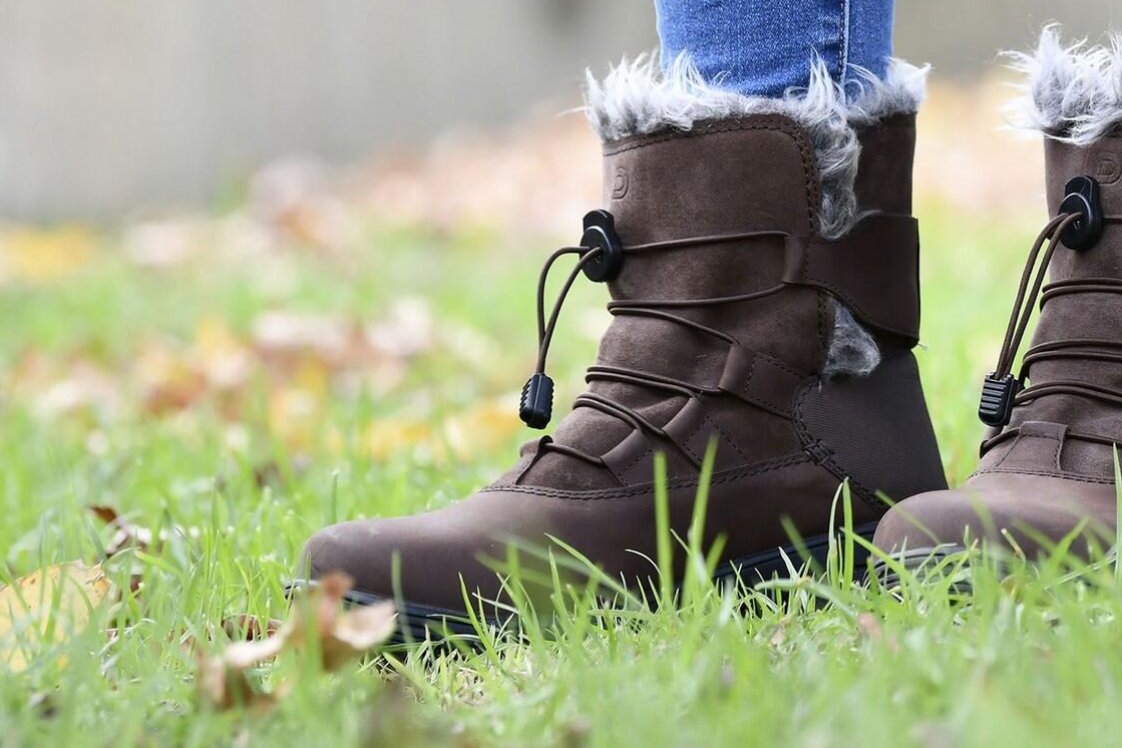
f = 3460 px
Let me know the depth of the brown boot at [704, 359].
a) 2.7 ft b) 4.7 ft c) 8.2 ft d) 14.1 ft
b
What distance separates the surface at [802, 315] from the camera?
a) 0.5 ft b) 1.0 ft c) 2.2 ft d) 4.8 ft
d
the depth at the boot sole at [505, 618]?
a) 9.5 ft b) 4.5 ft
b
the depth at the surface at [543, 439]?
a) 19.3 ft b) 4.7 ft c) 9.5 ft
b
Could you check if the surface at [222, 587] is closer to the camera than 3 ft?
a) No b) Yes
a
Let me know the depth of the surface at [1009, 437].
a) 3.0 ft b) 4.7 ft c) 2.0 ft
b
